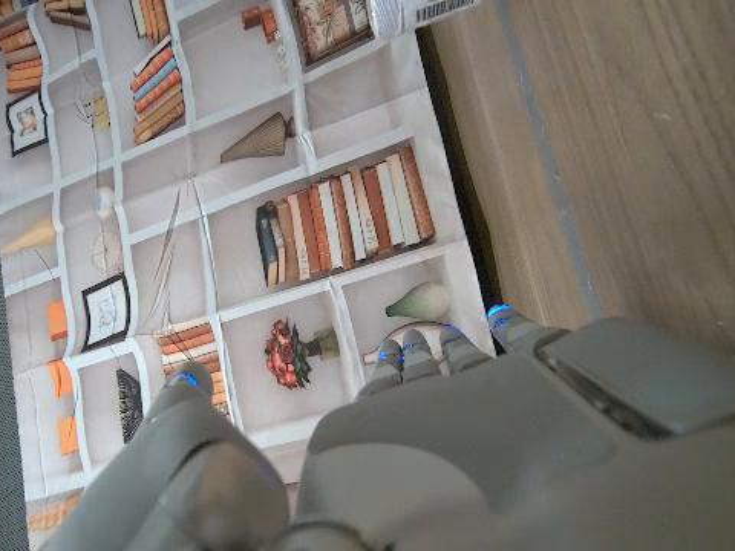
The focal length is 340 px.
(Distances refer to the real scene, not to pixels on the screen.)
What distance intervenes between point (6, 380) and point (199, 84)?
1.22 metres

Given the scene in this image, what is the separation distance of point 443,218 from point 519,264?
0.13 m

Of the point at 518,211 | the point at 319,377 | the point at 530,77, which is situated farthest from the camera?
the point at 319,377

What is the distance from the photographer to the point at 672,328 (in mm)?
182

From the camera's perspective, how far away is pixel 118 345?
0.53 meters

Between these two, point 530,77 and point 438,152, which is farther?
point 438,152

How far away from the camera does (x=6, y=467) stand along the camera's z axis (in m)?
0.96

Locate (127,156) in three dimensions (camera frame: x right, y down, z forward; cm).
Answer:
(-43.7, -19.8, 58.4)

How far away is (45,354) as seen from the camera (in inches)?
21.71

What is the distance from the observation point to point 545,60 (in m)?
0.24

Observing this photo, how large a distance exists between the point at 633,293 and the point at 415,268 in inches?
10.89

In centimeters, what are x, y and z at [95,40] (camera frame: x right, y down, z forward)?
(-51.4, -40.7, 60.8)

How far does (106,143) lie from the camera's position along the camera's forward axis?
0.60 m

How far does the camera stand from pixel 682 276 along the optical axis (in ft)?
0.55

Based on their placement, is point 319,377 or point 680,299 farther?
point 319,377

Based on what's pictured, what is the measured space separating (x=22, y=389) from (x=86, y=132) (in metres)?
0.46

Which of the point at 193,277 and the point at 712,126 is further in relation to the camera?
the point at 193,277

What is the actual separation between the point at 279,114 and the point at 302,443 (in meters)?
0.48

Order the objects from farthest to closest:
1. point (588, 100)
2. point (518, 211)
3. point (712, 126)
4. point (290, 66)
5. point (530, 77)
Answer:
point (290, 66)
point (518, 211)
point (530, 77)
point (588, 100)
point (712, 126)

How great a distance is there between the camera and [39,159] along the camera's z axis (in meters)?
0.61

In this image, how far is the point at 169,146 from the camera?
0.58 metres

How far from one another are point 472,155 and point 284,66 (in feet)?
1.13

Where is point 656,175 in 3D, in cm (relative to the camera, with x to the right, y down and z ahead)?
(12.9, -4.1, 17.1)
